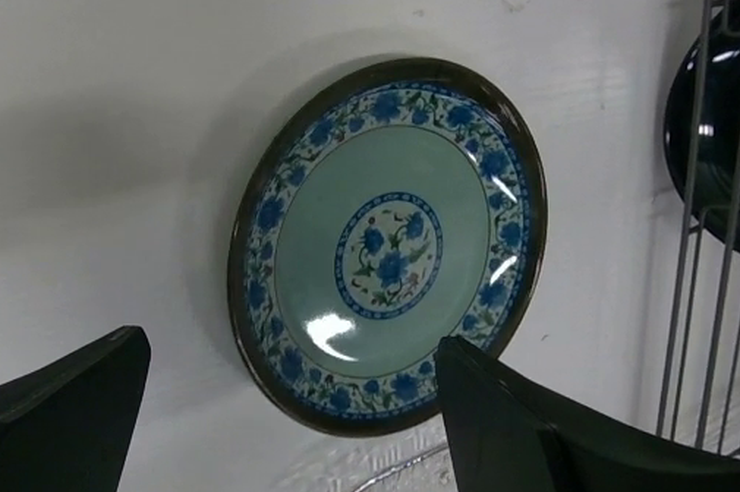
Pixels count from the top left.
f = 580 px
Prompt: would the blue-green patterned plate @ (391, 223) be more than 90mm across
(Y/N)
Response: Y

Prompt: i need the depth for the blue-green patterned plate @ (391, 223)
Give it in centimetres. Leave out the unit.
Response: 23.6

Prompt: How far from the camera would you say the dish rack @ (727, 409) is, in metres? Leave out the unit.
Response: 0.421

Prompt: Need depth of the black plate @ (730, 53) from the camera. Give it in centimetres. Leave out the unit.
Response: 26.4

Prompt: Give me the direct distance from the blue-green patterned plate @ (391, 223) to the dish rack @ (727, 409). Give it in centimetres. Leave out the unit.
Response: 35.2

